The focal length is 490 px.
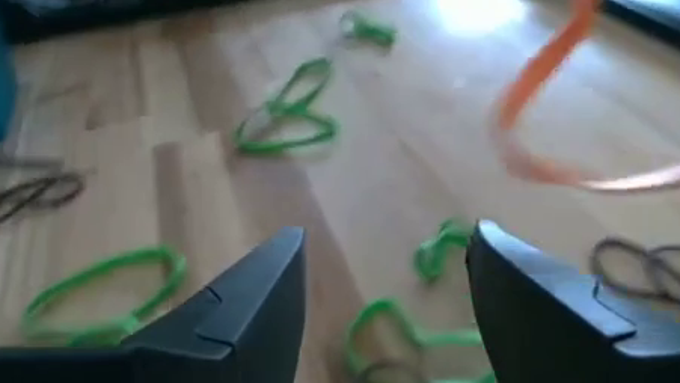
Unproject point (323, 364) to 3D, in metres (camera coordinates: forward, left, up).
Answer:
(0.210, 0.007, -0.072)

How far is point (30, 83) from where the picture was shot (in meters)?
0.402

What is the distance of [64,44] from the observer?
0.452 m

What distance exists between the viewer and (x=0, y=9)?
436 mm

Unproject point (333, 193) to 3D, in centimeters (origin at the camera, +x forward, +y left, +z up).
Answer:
(28.5, 0.3, -0.1)

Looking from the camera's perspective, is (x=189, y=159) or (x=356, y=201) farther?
(x=189, y=159)

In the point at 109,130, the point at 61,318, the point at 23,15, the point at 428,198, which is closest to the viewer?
the point at 61,318

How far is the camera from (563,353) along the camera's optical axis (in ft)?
0.224

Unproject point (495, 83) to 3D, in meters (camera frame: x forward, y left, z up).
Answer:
(0.360, -0.116, 0.081)

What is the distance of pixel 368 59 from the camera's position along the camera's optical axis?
0.398 metres

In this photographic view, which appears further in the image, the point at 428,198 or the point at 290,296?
the point at 428,198

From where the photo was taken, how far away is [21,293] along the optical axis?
246mm

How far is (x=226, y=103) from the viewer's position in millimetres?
362

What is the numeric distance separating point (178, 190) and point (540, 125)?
235mm

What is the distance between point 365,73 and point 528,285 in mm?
323

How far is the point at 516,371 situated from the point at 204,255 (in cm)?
20.1

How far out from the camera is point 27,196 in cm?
29.7

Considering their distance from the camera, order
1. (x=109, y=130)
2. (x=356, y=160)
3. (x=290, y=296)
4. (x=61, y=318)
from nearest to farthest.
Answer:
1. (x=290, y=296)
2. (x=61, y=318)
3. (x=356, y=160)
4. (x=109, y=130)

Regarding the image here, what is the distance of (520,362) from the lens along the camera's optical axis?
0.081 metres

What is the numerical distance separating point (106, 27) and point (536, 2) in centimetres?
42.3

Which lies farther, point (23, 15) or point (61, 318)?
point (23, 15)

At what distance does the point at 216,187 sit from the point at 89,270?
0.265 feet

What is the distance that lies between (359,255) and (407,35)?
0.250m
